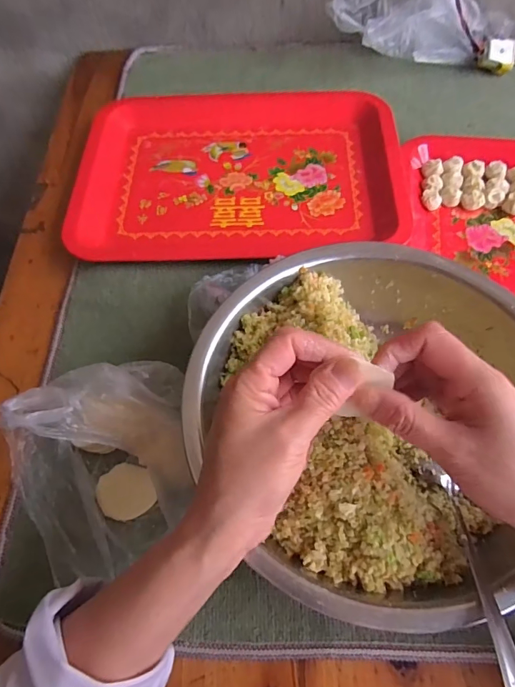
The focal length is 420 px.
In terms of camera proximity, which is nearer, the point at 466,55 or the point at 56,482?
the point at 56,482

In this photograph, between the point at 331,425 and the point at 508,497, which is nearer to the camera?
the point at 508,497

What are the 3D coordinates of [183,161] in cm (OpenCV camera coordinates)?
(-9.3, -22.7, 54.5)

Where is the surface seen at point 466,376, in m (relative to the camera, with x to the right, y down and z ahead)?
(0.109, 0.018, 0.220)

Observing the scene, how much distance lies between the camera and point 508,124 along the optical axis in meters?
0.57

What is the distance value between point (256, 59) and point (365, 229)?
36.2 centimetres

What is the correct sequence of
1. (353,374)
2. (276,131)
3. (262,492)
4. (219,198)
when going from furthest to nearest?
(276,131), (219,198), (353,374), (262,492)

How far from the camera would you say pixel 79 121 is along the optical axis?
603 millimetres

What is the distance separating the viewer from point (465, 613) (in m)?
0.23

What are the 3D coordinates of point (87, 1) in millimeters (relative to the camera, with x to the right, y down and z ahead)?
(-244, -486, 636)

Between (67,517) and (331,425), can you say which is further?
(67,517)

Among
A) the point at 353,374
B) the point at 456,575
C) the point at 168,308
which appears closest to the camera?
the point at 353,374

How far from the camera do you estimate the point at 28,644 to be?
0.691 ft

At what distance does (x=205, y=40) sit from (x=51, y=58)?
249 millimetres

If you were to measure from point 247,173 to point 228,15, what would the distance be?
28.9 centimetres

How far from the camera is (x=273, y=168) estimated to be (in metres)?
0.53

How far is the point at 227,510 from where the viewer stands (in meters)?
0.20

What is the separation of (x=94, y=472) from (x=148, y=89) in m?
0.54

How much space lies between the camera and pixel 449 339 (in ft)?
0.74

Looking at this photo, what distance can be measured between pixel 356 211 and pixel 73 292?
32.5 centimetres

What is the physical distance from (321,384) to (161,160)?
437mm

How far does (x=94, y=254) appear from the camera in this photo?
1.510ft

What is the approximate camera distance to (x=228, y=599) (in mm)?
307
